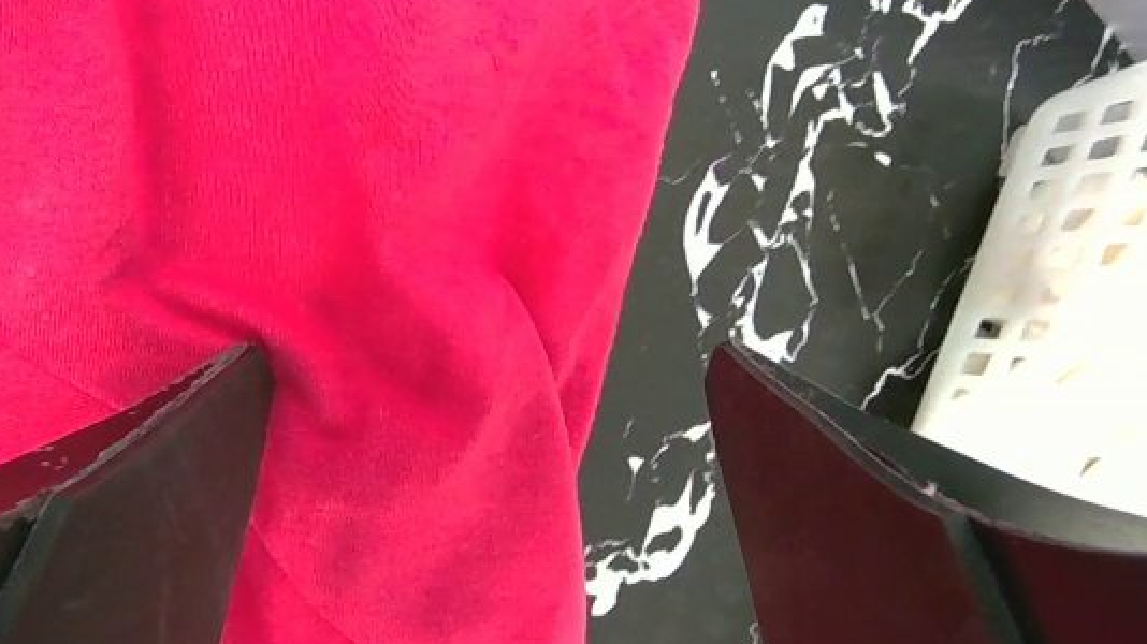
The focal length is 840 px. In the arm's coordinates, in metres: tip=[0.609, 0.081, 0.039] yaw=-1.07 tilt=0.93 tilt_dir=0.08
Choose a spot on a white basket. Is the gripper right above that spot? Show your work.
White basket: at (1049, 391)
Where the gripper would land: (481, 361)
Offset right in the picture ≈ 0.143 m
Offset up in the picture ≈ -0.019 m
Picture right, in the arm's axes = (cos(yaw), sin(yaw)) = (cos(-1.07), sin(-1.07)) = (0.480, -0.877)
Picture up, in the arm's axes = (-sin(yaw), cos(yaw)) = (0.877, 0.480)
Move = offset right * picture right + offset up * picture up = 0.143 * (0.480, -0.877) + (-0.019) * (0.877, 0.480) = (0.052, -0.135) m
Target = tip + move = (0.609, 0.081) + (0.052, -0.135) = (0.661, -0.054) m
Length of the move = sqrt(0.052^2 + (-0.135)^2) = 0.145 m
Lined up (within 0.02 m)? 0.145 >= 0.02, so no
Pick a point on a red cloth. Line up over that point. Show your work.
Red cloth: at (218, 37)
Where the gripper would land: (481, 361)
Offset right in the picture ≈ -0.042 m
Offset up in the picture ≈ 0.055 m
Picture right, in the arm's axes = (cos(yaw), sin(yaw)) = (cos(-1.07), sin(-1.07)) = (0.480, -0.877)
Picture up, in the arm's axes = (-sin(yaw), cos(yaw)) = (0.877, 0.480)
Move = offset right * picture right + offset up * picture up = -0.042 * (0.480, -0.877) + 0.055 * (0.877, 0.480) = (0.028, 0.063) m
Target = tip + move = (0.609, 0.081) + (0.028, 0.063) = (0.637, 0.144) m
Length of the move = sqrt(0.028^2 + 0.063^2) = 0.069 m
Lined up to begin with (within 0.02 m)? 0.069 >= 0.02, so no
